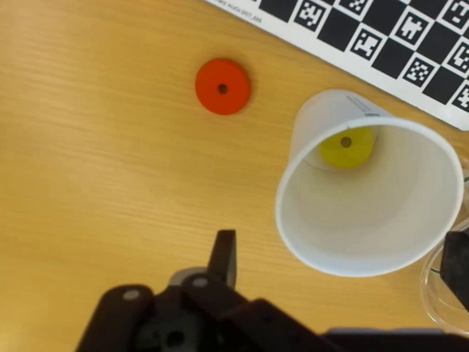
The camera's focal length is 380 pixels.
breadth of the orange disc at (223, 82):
0.04 metres.
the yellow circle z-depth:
0.27 metres.
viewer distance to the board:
0.24 metres.
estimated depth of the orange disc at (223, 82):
0.25 metres.
